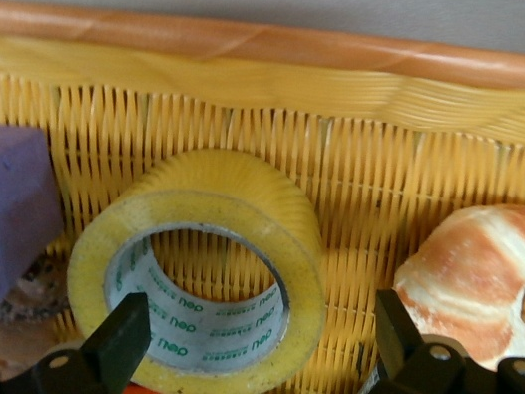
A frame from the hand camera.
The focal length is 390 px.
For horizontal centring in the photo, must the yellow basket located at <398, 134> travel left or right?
left
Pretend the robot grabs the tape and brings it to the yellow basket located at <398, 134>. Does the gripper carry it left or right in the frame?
right
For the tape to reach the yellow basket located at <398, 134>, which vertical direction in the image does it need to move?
up
